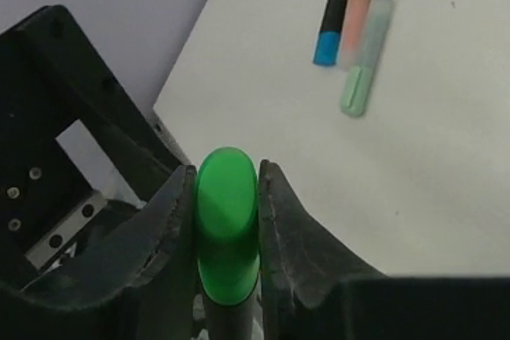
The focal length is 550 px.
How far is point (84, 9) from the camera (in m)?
0.788
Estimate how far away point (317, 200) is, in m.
0.522
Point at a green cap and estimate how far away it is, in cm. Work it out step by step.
Location: (227, 175)
Edges: (225, 149), (229, 304)
Size in pixels = √((229 - 225)² + (304 - 149)²) = 155 px
True size ≈ 4.0 cm
Depth = focal length · true size / size in pixels = 550 · 4.0 / 155 = 14.2 cm
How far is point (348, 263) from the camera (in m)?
0.080
